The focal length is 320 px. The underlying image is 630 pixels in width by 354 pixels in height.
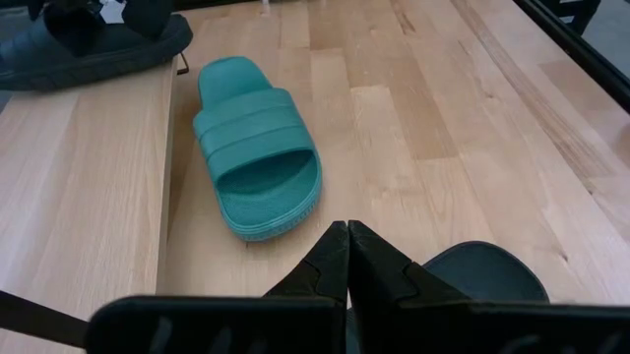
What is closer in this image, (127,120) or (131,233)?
(131,233)

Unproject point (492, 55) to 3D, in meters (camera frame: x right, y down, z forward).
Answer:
(0.232, -0.166, 0.419)

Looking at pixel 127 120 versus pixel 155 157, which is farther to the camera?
pixel 127 120

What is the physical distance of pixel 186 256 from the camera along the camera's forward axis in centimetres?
27.8

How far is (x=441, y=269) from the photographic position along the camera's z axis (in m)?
0.218

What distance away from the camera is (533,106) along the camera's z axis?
34.9 centimetres

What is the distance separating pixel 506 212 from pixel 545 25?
355 millimetres

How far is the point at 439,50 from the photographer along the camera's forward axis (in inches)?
17.27

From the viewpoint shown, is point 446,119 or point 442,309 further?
point 446,119

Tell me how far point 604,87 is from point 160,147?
1.601ft

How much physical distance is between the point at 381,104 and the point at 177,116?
10.10 inches

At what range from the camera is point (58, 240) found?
0.824 ft

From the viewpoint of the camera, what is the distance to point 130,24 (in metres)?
0.343

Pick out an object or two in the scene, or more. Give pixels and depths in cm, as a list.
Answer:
- black slide [90,47]: 36.7 cm

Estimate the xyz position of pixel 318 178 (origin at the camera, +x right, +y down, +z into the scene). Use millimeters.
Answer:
(1, -2, 283)

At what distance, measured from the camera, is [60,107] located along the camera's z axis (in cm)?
36.6

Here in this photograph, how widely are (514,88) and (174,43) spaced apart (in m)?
0.404

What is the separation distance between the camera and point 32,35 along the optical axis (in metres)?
0.337
